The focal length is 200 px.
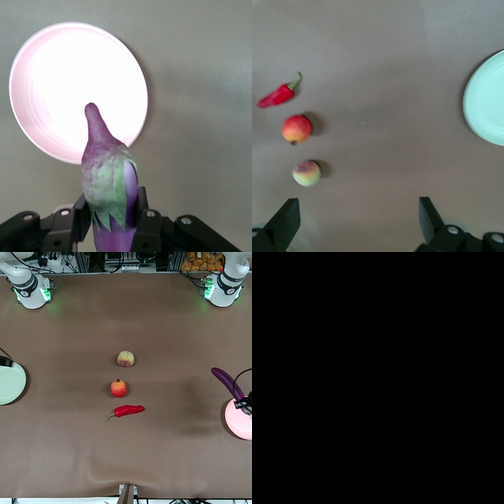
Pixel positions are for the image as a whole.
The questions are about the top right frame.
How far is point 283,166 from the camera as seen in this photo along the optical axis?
2.267ft

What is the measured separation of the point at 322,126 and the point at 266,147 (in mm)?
240

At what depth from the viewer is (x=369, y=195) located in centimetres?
65.6

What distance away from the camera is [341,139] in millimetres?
598

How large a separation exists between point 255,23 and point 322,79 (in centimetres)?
22.2

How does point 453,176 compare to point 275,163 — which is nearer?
point 453,176

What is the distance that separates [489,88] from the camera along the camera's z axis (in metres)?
0.453

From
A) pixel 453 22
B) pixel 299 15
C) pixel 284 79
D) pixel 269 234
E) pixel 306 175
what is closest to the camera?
pixel 269 234

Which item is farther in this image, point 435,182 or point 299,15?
point 435,182

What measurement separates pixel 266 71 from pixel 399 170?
47.4 centimetres

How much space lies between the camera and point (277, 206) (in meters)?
0.783

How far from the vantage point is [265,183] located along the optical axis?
74.6cm

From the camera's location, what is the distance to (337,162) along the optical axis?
0.633 metres

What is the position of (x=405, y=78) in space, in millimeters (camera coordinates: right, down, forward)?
(66, -115, 493)

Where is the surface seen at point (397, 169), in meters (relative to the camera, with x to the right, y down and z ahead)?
(0.057, 0.127, 0.595)

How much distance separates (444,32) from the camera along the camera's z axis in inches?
17.25

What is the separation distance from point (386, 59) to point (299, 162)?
437 millimetres
